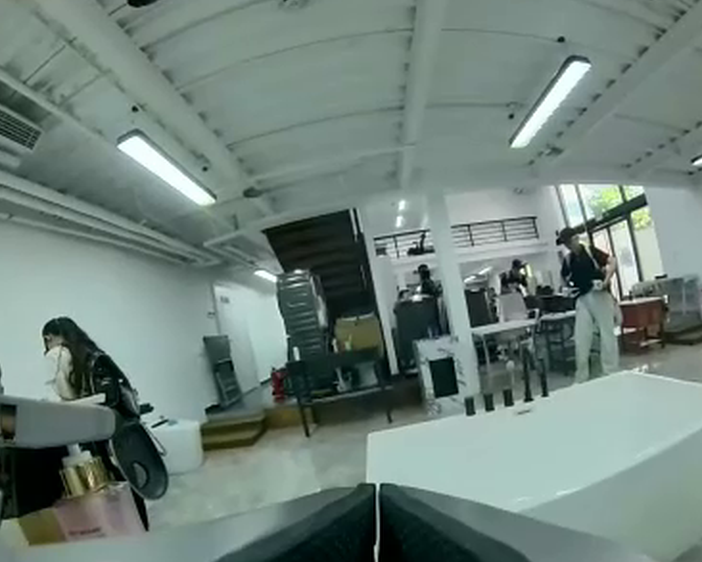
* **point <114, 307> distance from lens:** 279.4 cm
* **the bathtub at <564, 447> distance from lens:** 68.0 cm
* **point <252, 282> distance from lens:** 574.7 cm
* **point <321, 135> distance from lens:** 275.7 cm
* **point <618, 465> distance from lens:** 48.7 cm
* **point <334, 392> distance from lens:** 331.7 cm
